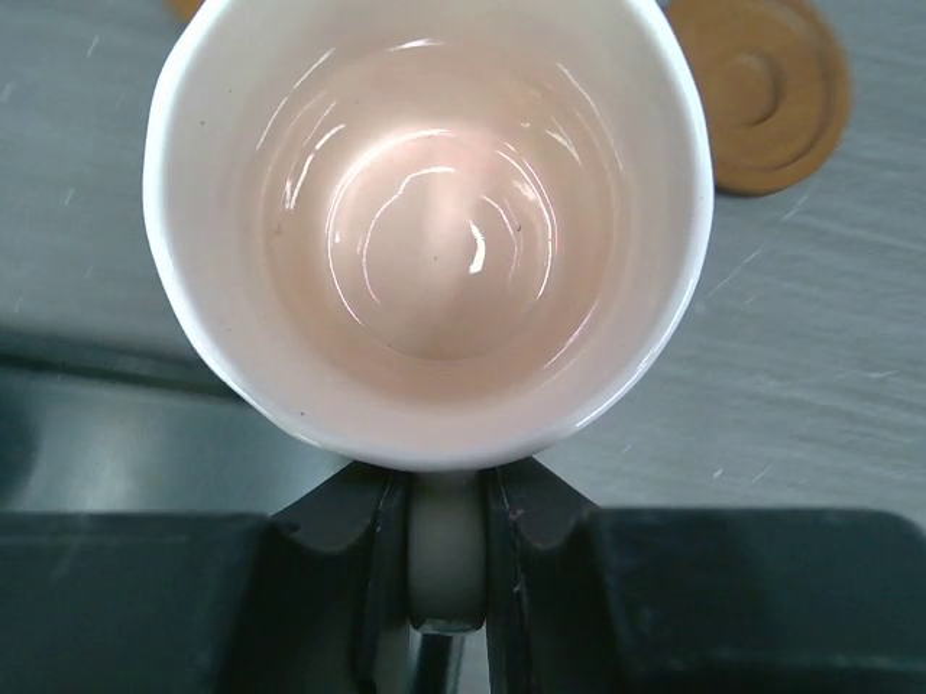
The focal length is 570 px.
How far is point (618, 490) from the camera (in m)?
0.27
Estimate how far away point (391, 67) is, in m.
0.11
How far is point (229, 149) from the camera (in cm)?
9.7
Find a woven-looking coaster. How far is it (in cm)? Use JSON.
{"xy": [767, 61], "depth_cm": 28.1}
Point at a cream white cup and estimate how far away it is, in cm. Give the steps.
Location: (239, 57)
Edge pixels: (148, 235), (708, 235)
Span in pixels = 708 − 148 = 560 px
Real span ≈ 8.5 cm
Depth = focal length × real span ÷ span in pixels = 570 × 8.5 ÷ 560 = 8.7 cm
